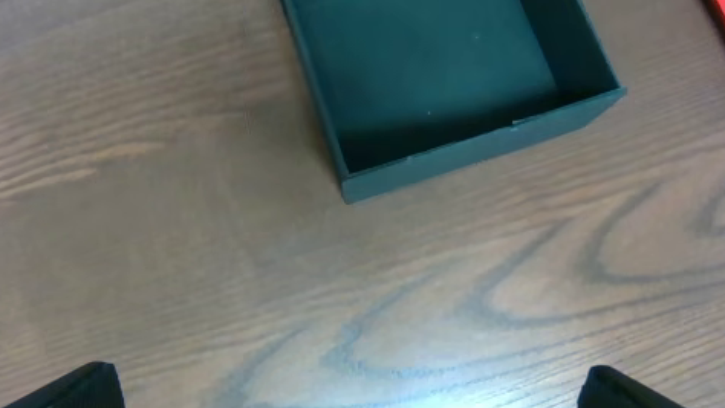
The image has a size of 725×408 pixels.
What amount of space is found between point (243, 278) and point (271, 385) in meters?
0.09

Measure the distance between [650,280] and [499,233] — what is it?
0.12m

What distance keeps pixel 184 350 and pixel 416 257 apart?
0.20 meters

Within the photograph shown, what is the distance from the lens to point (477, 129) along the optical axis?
1.359ft

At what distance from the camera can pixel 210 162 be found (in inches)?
16.26

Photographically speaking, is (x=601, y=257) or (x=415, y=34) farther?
(x=415, y=34)

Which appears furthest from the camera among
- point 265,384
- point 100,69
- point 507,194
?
point 100,69

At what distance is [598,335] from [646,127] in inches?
6.84

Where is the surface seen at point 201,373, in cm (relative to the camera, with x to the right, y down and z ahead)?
(-12.6, 13.3, 38.0)

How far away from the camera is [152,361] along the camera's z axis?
38.2cm

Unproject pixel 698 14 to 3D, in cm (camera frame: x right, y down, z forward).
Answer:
(28.5, -16.1, 43.2)

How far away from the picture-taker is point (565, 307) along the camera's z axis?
38.6cm

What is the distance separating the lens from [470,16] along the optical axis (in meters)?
0.43

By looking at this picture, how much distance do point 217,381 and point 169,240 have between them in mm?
119

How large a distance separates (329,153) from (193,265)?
143 millimetres

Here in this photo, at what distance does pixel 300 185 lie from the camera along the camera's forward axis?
0.41 m

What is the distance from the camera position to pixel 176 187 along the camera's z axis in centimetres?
40.9

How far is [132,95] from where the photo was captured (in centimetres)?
42.6

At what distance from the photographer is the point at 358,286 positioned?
0.39 meters

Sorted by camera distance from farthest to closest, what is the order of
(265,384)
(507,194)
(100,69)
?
(100,69) → (507,194) → (265,384)

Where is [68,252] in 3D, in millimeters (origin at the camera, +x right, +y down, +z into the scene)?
(-244, 40, 400)

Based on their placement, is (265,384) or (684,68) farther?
(684,68)
